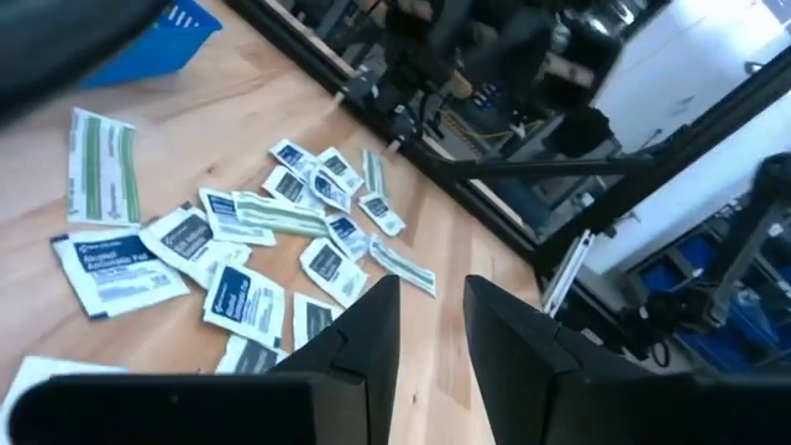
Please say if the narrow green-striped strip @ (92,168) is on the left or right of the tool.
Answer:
left
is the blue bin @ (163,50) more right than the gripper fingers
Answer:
Nope.
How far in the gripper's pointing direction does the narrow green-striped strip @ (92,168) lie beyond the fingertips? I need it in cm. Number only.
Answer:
14.1
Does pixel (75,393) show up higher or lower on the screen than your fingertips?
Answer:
Lower.
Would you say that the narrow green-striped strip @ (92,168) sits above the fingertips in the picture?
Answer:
Yep.
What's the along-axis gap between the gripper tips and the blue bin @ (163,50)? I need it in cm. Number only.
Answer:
24.4
